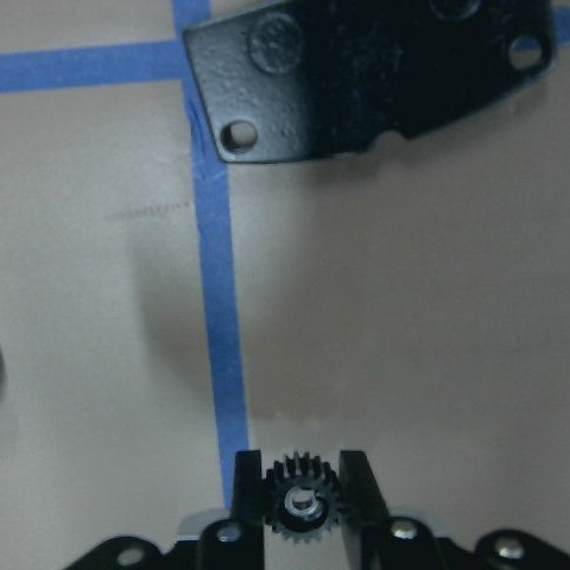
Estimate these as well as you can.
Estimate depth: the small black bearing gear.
Approximately 5.9 inches.
